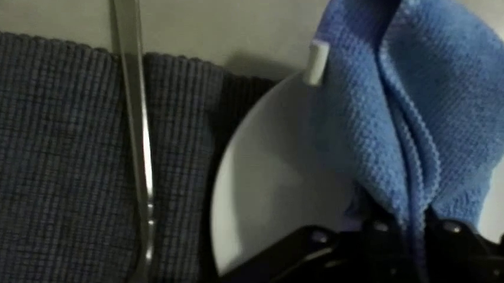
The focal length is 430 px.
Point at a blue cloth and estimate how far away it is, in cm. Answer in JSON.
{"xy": [425, 94], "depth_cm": 14.3}
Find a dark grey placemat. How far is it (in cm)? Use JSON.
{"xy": [36, 199], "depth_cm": 16.6}
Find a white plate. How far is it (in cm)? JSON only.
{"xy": [278, 193], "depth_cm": 17.3}
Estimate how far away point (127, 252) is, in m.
0.169
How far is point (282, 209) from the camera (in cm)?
17.3
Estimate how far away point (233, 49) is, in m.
0.190
